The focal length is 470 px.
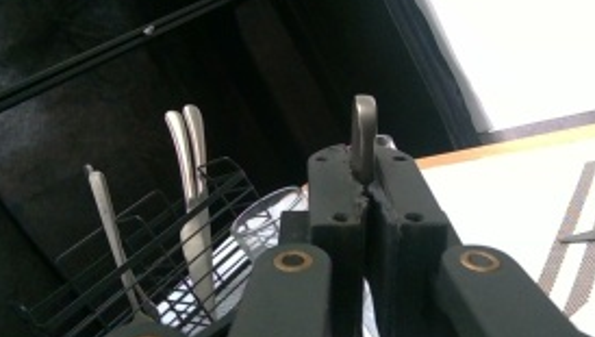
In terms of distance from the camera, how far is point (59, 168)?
1.224 m

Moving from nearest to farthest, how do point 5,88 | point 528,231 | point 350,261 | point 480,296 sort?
point 480,296
point 350,261
point 528,231
point 5,88

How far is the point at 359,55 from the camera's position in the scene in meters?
1.551

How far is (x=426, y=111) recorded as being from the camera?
59.89 inches

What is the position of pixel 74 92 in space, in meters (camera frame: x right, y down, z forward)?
(-0.577, -0.198, 1.242)

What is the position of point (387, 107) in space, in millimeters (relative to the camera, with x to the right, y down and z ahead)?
(309, -208, 1596)

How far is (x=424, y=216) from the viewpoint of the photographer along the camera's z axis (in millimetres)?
80

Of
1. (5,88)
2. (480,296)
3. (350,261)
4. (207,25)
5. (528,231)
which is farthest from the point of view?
(207,25)

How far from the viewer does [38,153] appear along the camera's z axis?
3.934 ft

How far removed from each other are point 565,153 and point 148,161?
3.755 feet

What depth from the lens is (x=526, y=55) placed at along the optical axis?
172.2cm

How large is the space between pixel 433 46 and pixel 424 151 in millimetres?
540

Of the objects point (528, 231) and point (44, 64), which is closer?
point (528, 231)

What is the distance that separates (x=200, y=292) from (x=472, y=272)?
1.326 ft

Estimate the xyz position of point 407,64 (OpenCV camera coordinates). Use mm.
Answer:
(348, -330, 1471)

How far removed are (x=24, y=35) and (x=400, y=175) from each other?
136.3 cm

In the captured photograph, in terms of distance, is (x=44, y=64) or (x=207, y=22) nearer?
(x=44, y=64)

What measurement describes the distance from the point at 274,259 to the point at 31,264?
129.0cm

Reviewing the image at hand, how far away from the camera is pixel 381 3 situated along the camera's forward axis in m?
1.414

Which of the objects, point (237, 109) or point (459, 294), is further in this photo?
point (237, 109)

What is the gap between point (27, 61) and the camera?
47.54 inches

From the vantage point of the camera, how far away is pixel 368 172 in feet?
0.335

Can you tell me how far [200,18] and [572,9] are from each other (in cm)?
122.9
